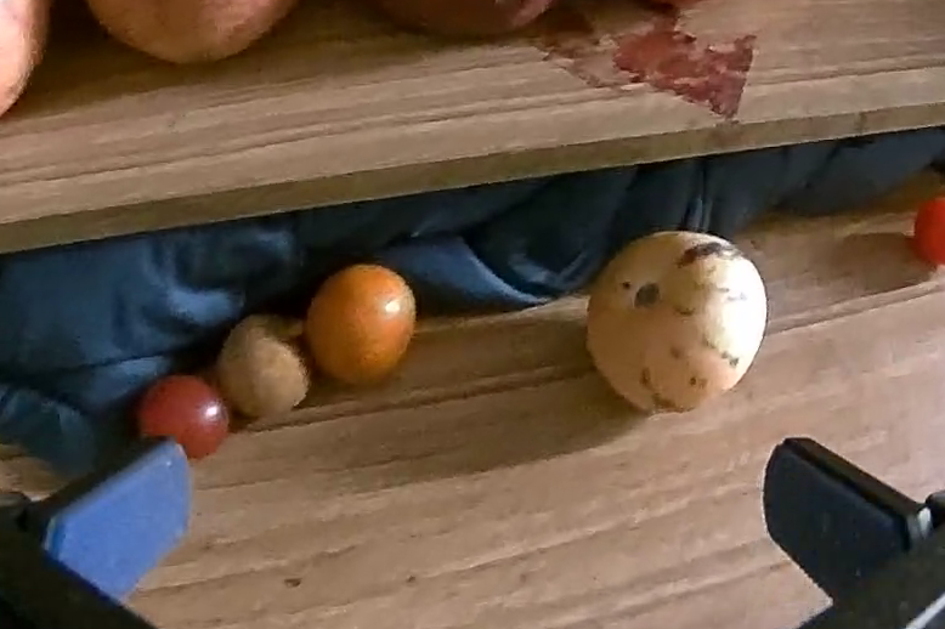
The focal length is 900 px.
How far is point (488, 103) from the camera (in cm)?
23.4
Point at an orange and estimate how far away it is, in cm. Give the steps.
Position in the image: (363, 307)
Edges: (340, 382), (378, 267)
Size in pixels = √((378 − 340)² + (382 − 267)²) = 121 px
Real size ≈ 3.3 cm
Distance from the camera = focal length × real size / size in pixels = 900 × 3.3 / 121 = 24.5 cm
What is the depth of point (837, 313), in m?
0.278
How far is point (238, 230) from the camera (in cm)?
22.5
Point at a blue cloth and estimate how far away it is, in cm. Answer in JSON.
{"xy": [60, 335], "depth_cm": 21.8}
